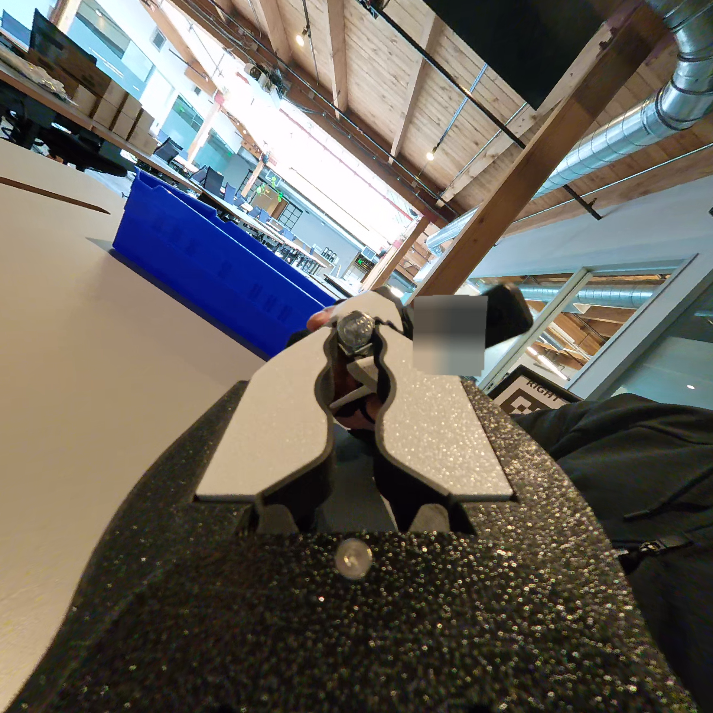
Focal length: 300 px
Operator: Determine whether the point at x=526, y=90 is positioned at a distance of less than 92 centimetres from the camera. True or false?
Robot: false
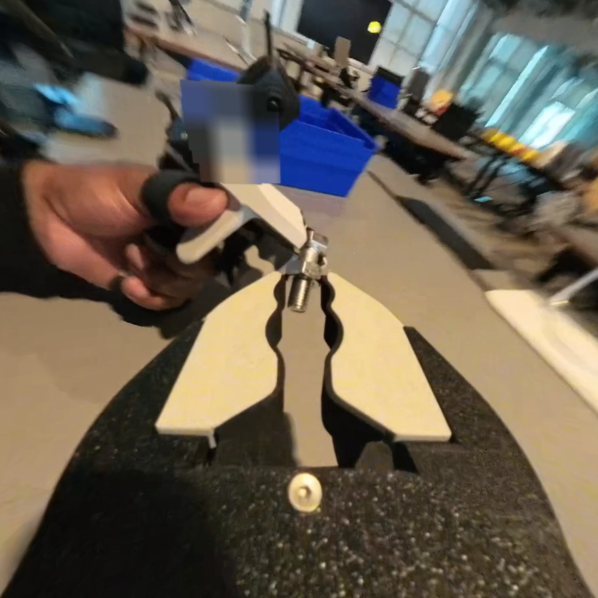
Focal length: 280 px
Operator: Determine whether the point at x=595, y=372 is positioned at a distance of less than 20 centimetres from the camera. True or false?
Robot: false
